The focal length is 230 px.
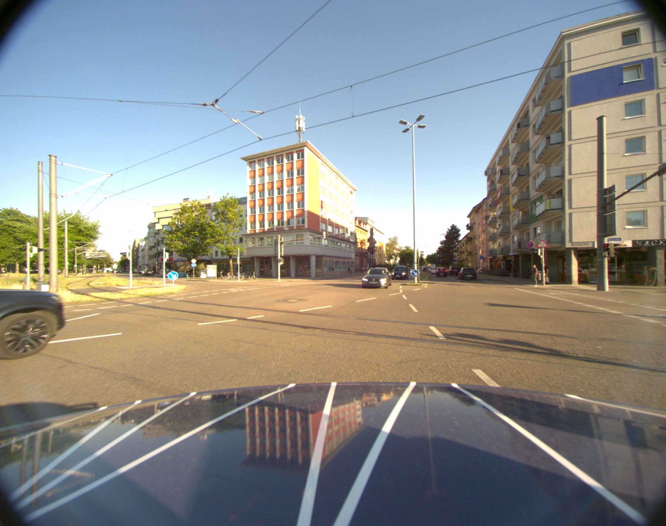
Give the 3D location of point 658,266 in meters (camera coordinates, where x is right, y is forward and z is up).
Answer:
(24.12, 17.41, -0.09)

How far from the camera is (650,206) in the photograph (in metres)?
17.4

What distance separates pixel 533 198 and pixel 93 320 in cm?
3592

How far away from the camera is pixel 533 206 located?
25.6 m

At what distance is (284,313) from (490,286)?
17.8 metres

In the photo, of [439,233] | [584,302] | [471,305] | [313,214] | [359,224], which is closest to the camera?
[471,305]

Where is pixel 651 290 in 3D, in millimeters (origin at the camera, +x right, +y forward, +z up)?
(20883, 15389, -1629)

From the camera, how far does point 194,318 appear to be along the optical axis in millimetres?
7838

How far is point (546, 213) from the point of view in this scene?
20.5 m

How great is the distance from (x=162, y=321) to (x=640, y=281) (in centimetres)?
3346

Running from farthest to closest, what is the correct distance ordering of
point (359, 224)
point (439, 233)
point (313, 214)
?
point (359, 224) > point (439, 233) > point (313, 214)

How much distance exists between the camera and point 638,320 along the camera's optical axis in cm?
677

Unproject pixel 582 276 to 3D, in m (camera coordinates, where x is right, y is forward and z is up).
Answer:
(23.98, 22.58, -1.06)

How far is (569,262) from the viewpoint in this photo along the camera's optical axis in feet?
63.7

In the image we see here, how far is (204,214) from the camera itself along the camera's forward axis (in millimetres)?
46539

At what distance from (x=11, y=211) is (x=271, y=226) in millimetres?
66431

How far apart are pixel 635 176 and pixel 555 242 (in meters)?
6.73

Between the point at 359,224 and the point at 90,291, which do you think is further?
the point at 359,224

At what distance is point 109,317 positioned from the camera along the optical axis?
315 inches

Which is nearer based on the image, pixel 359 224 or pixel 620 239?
pixel 620 239

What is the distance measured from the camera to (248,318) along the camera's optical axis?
25.0 ft

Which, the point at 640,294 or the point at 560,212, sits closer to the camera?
the point at 640,294

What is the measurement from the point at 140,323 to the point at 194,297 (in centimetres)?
625
